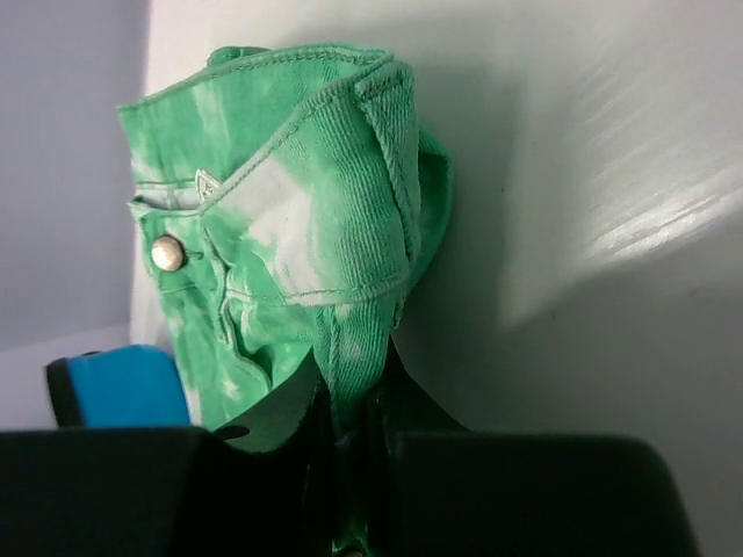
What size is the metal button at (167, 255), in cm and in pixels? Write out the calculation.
True span ≈ 1.5 cm
Opposite edges: (167, 236), (167, 270)
Apparent span = 270 - 236 = 34 px
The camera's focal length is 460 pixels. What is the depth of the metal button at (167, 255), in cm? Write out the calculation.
Depth = focal length × true span / apparent span = 460 × 1.5 / 34 = 20.3 cm
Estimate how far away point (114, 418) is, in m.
0.458
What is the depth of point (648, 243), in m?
0.086
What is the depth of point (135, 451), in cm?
3.2
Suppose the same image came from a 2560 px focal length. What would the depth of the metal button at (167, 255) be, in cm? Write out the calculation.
Depth = focal length × true span / apparent span = 2560 × 1.5 / 34 = 112.9 cm
